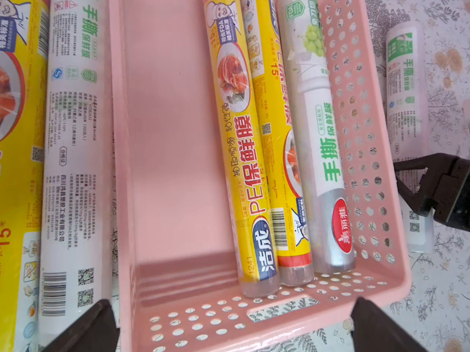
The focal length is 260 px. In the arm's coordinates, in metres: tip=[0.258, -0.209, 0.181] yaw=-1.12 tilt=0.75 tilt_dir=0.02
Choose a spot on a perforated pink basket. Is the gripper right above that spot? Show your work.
Perforated pink basket: pixel (172, 346)
Where the gripper would land: (175, 251)
Gap right in the picture ~ -0.008 m
Gap up in the picture ~ -0.052 m
Picture right, in the arm's axes = (cos(yaw), sin(yaw)) = (cos(-1.12), sin(-1.12)) = (0.436, -0.900)
Picture up, in the arm's axes = (-sin(yaw), cos(yaw)) = (0.900, 0.436)
Move = gap right * picture right + gap up * picture up = -0.008 * (0.436, -0.900) + (-0.052) * (0.900, 0.436) = (-0.050, -0.015) m
Target = tip + move = (0.258, -0.209) + (-0.050, -0.015) = (0.208, -0.224) m
Distance to move = sqrt((-0.050)**2 + (-0.015)**2) = 0.052 m
Lined up (within 0.02 m)? 0.052 >= 0.02, so no
